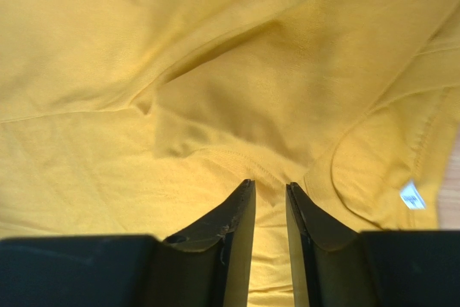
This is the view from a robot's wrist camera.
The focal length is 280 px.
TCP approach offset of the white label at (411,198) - 1.1cm
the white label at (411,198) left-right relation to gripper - right
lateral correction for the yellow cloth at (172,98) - left 6.1cm
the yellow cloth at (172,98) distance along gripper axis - 5.6cm
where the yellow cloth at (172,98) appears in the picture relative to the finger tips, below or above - above
